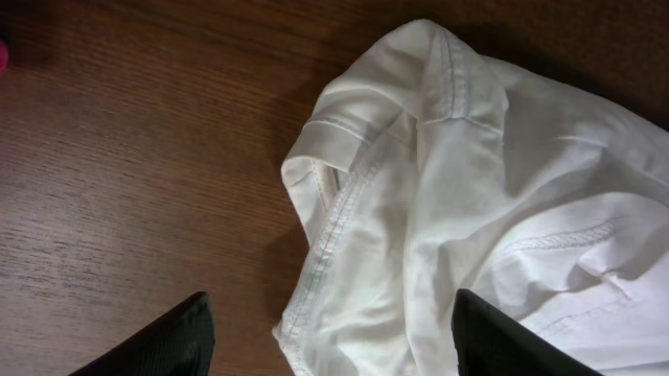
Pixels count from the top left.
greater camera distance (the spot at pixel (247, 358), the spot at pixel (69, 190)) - The spot at pixel (247, 358)
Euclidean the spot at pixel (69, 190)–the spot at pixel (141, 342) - 137 mm
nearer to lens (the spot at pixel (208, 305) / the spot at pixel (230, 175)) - The spot at pixel (208, 305)
